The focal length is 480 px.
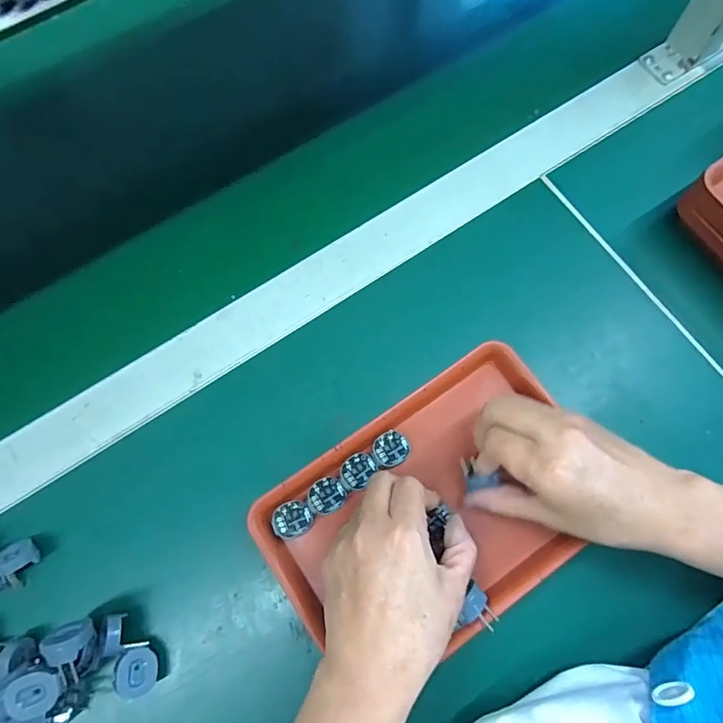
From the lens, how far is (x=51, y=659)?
0.939ft

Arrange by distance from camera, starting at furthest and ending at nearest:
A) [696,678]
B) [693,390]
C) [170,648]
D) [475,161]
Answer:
[475,161], [693,390], [170,648], [696,678]

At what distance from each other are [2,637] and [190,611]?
0.425ft

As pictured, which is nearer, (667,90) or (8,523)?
(8,523)

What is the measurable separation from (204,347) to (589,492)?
30.0 cm

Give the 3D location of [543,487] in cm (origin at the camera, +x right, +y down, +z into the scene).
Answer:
(10.7, 7.4, 28.1)

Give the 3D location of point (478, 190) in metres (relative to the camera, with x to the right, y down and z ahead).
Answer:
(0.106, -0.155, 0.439)

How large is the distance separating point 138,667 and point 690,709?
32.1cm

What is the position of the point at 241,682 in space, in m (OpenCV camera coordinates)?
(-0.083, 0.221, 0.326)

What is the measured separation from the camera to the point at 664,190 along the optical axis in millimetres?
433

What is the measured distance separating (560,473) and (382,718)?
0.162m

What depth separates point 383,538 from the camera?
276mm

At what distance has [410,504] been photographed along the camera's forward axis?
298 millimetres

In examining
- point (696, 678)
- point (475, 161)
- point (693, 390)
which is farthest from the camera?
point (475, 161)

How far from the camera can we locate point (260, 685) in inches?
12.76

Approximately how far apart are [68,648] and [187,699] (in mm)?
89

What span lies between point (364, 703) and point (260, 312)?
28.4cm

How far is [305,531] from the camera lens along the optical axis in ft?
1.140

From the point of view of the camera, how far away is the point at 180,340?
0.398m

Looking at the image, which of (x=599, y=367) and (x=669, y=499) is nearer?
(x=669, y=499)

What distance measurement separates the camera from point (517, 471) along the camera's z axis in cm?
29.2

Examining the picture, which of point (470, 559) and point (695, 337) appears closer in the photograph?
point (470, 559)

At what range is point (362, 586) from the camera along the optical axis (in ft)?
0.901
